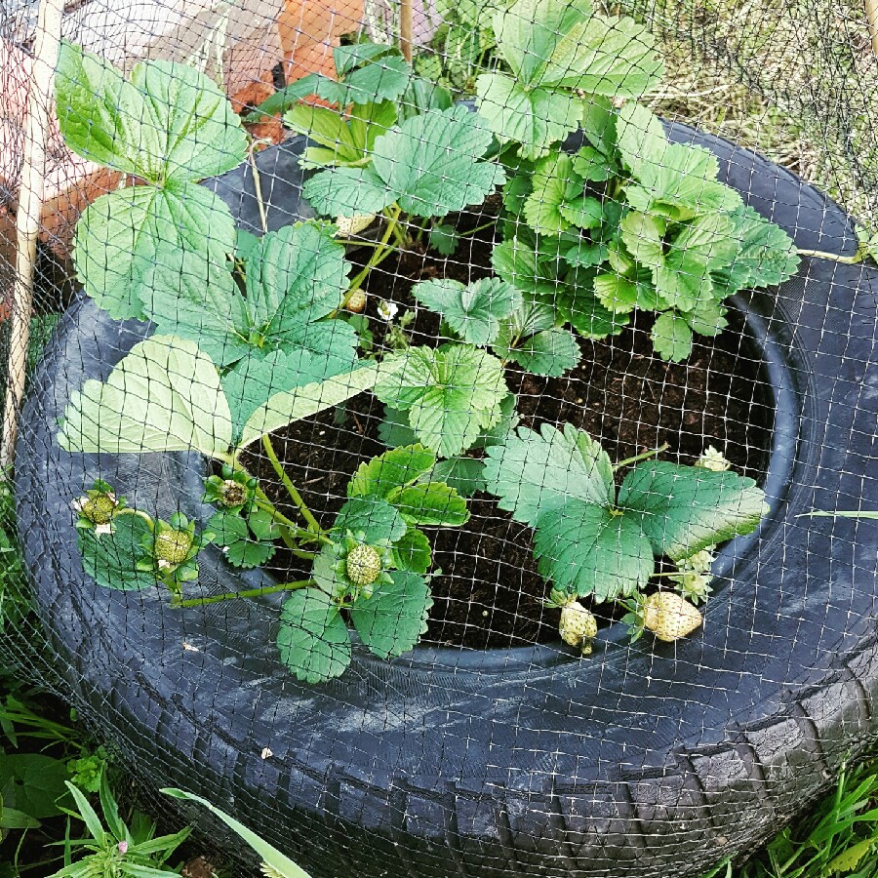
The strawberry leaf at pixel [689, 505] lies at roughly 687 mm from the camera.
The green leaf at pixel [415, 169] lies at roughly 763 mm from the camera.
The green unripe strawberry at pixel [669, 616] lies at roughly 684 mm from the camera.
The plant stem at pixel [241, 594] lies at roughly 713 mm from the camera.
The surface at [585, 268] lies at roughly 799 mm from the camera.
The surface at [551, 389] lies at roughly 842 mm from the camera.
